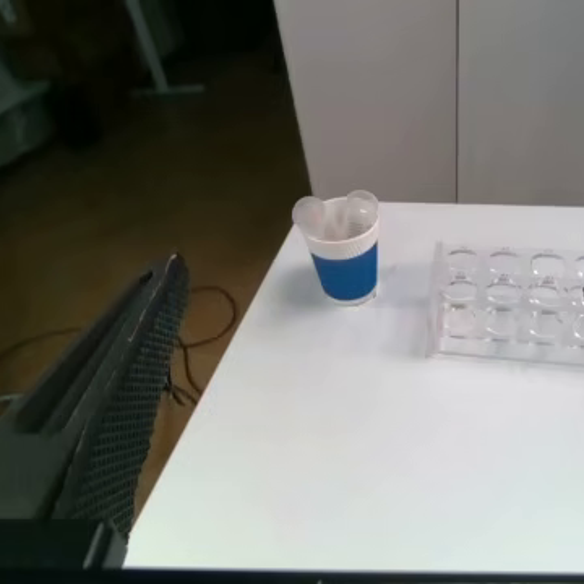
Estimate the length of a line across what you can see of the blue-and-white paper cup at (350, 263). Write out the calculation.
Physical size ≈ 6.1 cm
Opposite edges: (317, 271), (377, 258)
Apparent size = √((377 − 317)² + (271 − 258)²) = 61 px
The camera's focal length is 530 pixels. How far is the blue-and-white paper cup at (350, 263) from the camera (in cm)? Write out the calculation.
Depth = focal length × physical size ÷ apparent size = 530 × 6.1 ÷ 61 = 53.0 cm
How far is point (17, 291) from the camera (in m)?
2.016
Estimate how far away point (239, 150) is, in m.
2.590
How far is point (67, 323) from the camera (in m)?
1.828
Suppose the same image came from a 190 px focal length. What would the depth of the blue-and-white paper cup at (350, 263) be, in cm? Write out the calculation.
Depth = focal length × physical size ÷ apparent size = 190 × 6.1 ÷ 61 = 19.0 cm
